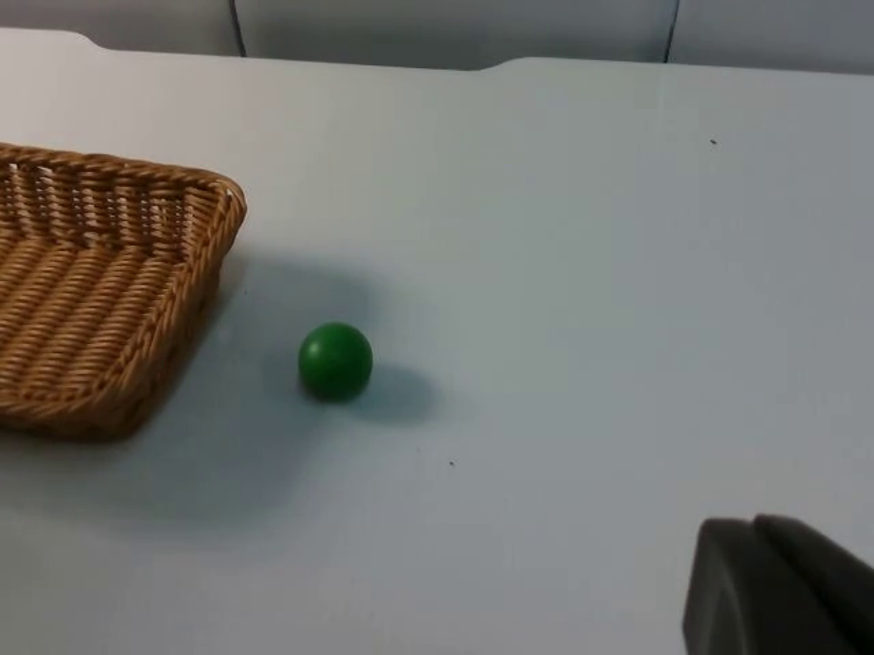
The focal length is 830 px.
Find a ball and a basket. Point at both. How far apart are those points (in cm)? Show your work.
Ball: pixel (335, 360), depth ≈ 47.1 cm
Basket: pixel (96, 287), depth ≈ 54.7 cm
Offset across the image ≈ 17.1 cm
Depth offset = 54.7 − 47.1 = 7.6 cm
Distance = √(offset across the image² + depth offset²) = √(17.1² + 7.6²) = 18.7 cm
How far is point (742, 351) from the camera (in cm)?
51.9
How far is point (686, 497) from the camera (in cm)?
44.9
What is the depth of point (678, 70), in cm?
74.4
